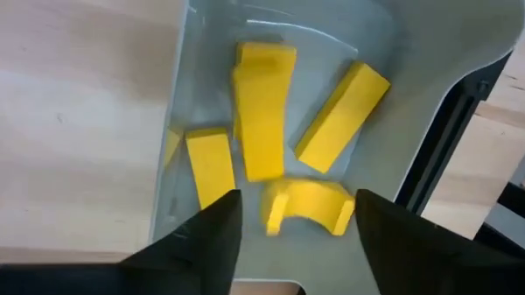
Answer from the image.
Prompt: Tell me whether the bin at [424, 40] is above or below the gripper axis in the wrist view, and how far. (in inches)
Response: Up: 2.4 in

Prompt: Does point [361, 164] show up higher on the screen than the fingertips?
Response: Yes

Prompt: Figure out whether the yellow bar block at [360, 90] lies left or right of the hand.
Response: Right

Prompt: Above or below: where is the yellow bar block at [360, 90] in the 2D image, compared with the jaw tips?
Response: Above

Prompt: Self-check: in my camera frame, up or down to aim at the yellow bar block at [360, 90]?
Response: Up

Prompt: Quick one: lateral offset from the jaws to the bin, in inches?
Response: Right: 3.0 in

